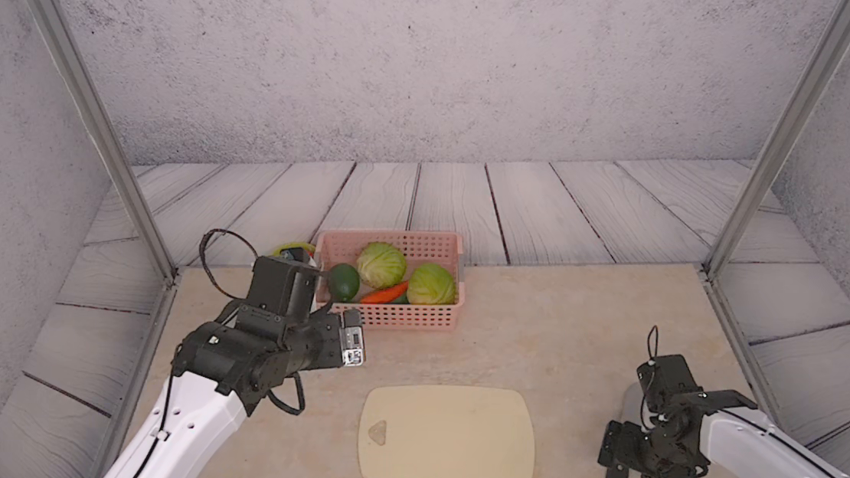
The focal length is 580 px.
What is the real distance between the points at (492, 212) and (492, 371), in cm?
32.4
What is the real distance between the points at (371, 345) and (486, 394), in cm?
23.6
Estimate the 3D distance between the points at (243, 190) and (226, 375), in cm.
70.6
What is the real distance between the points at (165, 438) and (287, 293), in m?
0.177
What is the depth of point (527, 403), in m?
1.019
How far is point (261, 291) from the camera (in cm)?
56.9
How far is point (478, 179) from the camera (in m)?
1.103
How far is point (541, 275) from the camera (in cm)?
123.4
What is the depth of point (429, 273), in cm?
110.6
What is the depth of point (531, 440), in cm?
97.2
